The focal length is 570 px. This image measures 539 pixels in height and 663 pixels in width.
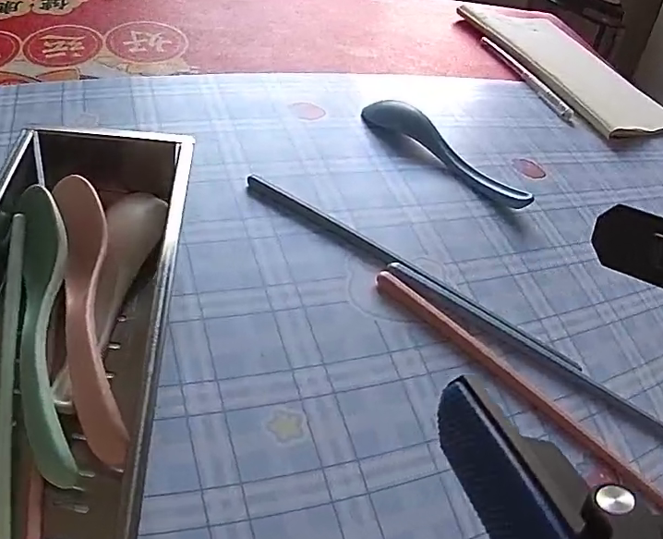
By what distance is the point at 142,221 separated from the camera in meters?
0.277

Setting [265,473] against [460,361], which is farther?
[460,361]

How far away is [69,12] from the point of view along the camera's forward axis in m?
0.459

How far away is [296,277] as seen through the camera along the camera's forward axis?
0.981ft

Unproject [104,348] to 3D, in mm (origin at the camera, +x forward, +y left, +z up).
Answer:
(238, 99, -36)

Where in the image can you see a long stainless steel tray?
[157,243]

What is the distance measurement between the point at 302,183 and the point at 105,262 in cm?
14.2

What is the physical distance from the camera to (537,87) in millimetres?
531

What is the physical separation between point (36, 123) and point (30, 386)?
0.218 metres

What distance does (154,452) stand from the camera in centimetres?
21.6

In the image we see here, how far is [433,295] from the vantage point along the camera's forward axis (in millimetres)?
308

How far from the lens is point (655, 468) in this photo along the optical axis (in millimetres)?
265

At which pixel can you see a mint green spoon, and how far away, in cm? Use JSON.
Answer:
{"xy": [42, 336], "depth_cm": 21.0}

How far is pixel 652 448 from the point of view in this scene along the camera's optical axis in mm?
273

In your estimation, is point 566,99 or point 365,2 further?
point 365,2

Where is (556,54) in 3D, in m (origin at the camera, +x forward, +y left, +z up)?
(0.610, -0.280, 0.244)

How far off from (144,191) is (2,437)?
0.163 m

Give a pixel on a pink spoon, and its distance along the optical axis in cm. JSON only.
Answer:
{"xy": [86, 308], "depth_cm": 22.1}

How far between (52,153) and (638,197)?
0.458m

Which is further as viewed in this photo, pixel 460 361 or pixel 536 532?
pixel 460 361
